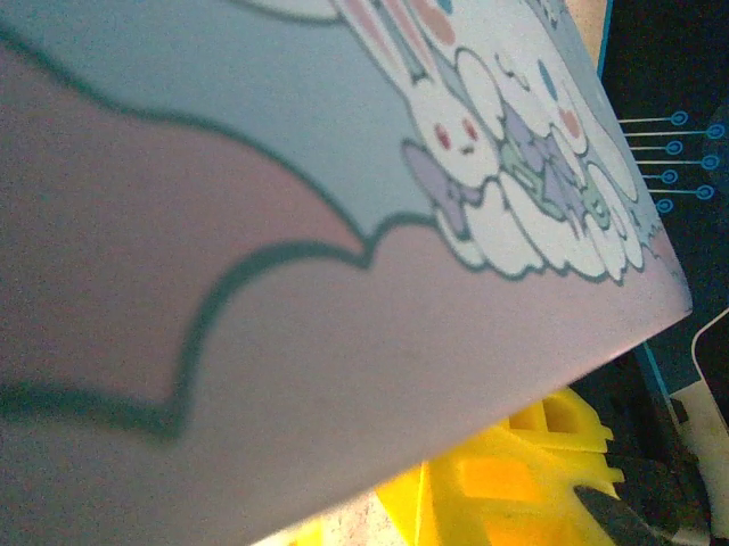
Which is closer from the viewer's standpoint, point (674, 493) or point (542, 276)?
point (542, 276)

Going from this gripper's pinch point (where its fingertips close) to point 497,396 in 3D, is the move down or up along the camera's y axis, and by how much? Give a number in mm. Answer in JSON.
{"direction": "up", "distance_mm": 18}

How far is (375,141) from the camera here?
5.7 cm

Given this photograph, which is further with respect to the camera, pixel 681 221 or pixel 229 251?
pixel 681 221

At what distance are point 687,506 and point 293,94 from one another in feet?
0.476

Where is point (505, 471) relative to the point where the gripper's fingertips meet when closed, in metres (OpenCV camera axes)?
(0.020, -0.004, -0.026)

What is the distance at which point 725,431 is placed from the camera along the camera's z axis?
0.410 ft

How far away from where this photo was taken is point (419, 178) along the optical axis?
2.40 inches

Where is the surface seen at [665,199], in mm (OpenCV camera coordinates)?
(386, -93, 562)

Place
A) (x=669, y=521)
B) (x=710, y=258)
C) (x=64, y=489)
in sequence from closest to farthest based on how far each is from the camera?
(x=64, y=489), (x=669, y=521), (x=710, y=258)

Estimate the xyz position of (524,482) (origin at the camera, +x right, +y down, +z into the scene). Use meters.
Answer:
(0.023, 0.030, 0.063)

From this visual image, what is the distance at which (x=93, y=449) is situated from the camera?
0.105 feet

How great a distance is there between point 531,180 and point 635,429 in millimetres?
94

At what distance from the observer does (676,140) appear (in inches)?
21.87

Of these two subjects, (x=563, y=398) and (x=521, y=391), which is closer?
(x=521, y=391)

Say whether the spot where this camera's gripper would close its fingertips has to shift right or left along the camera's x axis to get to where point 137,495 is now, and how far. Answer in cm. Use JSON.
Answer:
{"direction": "left", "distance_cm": 1.8}

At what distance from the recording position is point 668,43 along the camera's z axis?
561 millimetres

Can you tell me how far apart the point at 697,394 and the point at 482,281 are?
116 mm

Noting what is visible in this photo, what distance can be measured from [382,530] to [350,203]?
0.286 m

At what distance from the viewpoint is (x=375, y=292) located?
50 mm

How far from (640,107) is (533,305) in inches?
25.49

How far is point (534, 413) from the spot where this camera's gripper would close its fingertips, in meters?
0.057

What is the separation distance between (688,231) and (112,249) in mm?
668

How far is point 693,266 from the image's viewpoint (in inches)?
21.49

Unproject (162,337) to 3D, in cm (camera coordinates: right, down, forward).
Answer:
(-1.7, 0.5, 3.6)

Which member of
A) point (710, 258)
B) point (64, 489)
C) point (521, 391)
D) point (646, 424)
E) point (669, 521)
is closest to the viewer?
point (64, 489)

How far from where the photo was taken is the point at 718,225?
53.0cm
